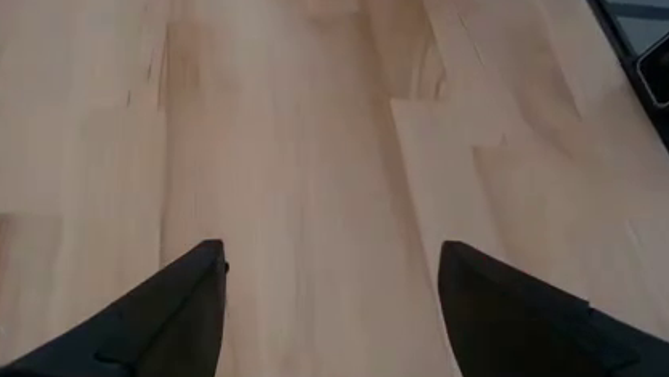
[request] For the spot at pixel (432, 190) and the spot at pixel (228, 233), whose distance to the camera is larger?
[reply] the spot at pixel (432, 190)
[request] Camera distance of the spot at pixel (400, 146)?
[reply] ~32cm
[request] What depth would a depth sensor at the camera report for the spot at pixel (154, 125)?
[reply] ~29cm
[request] Depth to the spot at pixel (259, 71), please.
[reply] ~32cm
[request] How far is the spot at pixel (185, 60) from me, looking through this camera?
[reply] ~32cm
[request] Based on this photo, what's the distance between the spot at pixel (154, 125) and the spot at pixel (400, 146)?
[reply] ~15cm
